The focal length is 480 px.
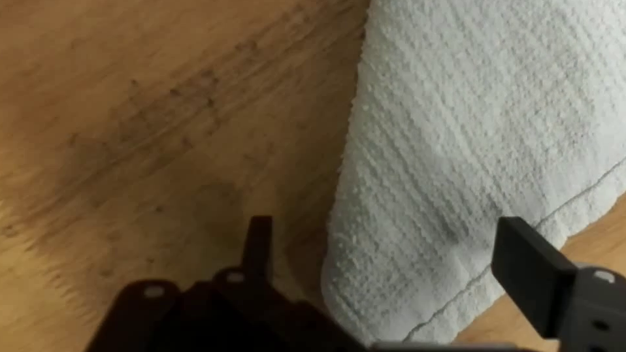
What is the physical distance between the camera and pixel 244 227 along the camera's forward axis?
0.538 ft

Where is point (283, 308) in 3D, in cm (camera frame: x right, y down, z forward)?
(-0.6, 2.7, 9.8)

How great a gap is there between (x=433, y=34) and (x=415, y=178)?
0.149 feet

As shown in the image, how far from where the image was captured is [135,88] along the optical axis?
147 millimetres

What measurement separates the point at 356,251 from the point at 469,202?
4.4cm

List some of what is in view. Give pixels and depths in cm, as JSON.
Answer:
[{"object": "stitched hem", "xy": [621, 176], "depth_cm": 18.5}]

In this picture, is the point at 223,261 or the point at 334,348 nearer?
the point at 334,348

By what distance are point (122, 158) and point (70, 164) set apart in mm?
16

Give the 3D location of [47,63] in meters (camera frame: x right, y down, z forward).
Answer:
(-0.079, -0.034, 0.140)

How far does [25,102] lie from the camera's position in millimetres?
142

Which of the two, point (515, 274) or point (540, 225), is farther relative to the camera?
point (540, 225)

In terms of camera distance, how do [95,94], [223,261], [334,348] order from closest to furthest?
[334,348] < [95,94] < [223,261]

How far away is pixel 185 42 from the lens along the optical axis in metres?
0.147

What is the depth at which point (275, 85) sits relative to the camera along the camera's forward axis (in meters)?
0.155

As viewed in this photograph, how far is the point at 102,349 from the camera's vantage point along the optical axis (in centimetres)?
9.0

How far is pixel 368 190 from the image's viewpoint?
0.153 meters

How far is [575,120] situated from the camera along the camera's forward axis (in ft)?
0.555

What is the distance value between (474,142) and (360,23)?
55 millimetres
